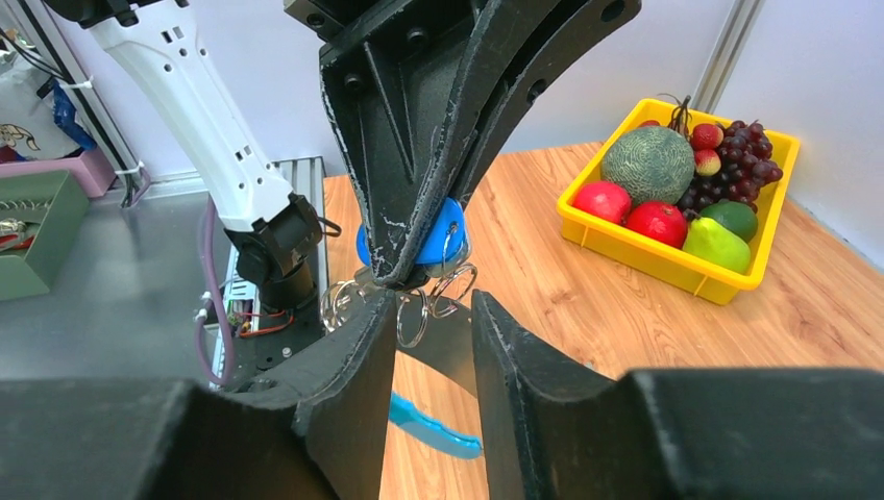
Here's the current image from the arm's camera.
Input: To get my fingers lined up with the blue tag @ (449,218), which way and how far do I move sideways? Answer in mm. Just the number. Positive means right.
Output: 10
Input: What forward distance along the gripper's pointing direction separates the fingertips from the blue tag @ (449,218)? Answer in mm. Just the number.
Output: 18
